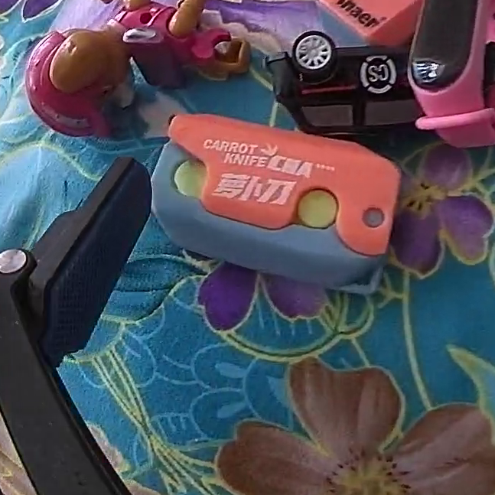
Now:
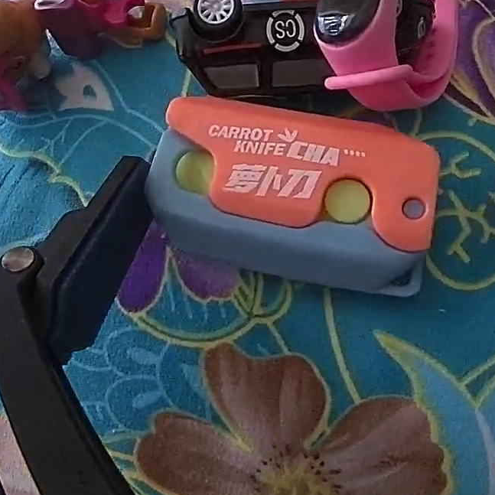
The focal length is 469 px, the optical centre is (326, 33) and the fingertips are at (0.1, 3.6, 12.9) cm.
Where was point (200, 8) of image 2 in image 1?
[298, 53]
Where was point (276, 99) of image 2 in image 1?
[364, 136]
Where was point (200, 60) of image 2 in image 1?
[297, 99]
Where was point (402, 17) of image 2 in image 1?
[485, 64]
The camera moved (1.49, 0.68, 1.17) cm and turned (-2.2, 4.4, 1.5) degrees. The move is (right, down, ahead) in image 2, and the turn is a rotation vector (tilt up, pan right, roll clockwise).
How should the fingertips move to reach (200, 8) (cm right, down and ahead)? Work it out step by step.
Match in image 1: (298, 53)
Lens distortion: small
Corrected for the turn = (298, 53) rotated by (2.2, -4.4, -1.5) degrees = (262, 36)
Parallax in x = 262 − 200 = 62 px
Pixels from centre = 262 − 326 = -64 px
Depth = (focal length × move right − pixels from centre × move ahead) / parallax = (469 × 1.49 − (-64) × 1.17) / 62 = (698.81 − (-74.88)) / 62 = 773.69 / 62 = 12.5 cm
Right of the camera = (x − centre x) × depth / focal length = (200 − 326) × 12.5 / 469 = -3.4 cm
Down from the camera = (y − centre y) × depth / focal length = (8 − 33) × 12.5 / 469 = -0.7 cm
Offset = (right, down, depth) − fingertips = (-3.4, -0.7, 12.5) − (0.1, 3.6, 12.9) = (-3.5, -4.3, -0.4) cm
Would closing now pinch that exact spot? no
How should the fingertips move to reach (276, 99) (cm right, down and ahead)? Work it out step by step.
Match in image 1: (364, 136)
Lens distortion: small
Corrected for the turn = (364, 136) rotated by (2.2, -4.4, -1.5) degrees = (330, 116)
Parallax in x = 330 − 276 = 54 px
Pixels from centre = 330 − 326 = 4 px
Depth = (focal length × move right − pixels from centre × move ahead) / parallax = (469 × 1.49 − 4 × 1.17) / 54 = (698.81 − 4.68) / 54 = 694.13 / 54 = 12.9 cm
Right of the camera = (x − centre x) × depth / focal length = (276 − 326) × 12.9 / 469 = -1.4 cm
Down from the camera = (y − centre y) × depth / focal length = (99 − 33) × 12.9 / 469 = 1.8 cm
Offset = (right, down, depth) − fingertips = (-1.4, 1.8, 12.9) − (0.1, 3.6, 12.9) = (-1.5, -1.8, 0.0) cm
Would closing now pinch that exact spot? maybe
